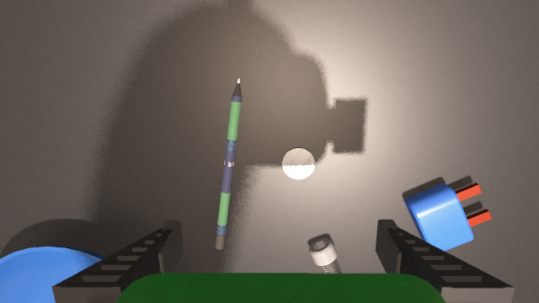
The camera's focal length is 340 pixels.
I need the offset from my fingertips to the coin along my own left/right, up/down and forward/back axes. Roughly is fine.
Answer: right: 1 inch, up: 0 inches and forward: 4 inches
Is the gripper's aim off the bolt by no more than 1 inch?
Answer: no
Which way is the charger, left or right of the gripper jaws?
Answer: right
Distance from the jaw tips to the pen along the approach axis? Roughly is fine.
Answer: ~4 inches
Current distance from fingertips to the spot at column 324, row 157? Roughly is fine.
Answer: ~4 inches
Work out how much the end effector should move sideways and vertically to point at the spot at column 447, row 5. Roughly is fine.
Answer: right: 4 inches and up: 4 inches
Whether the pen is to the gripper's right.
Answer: no
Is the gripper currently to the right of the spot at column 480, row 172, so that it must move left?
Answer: no
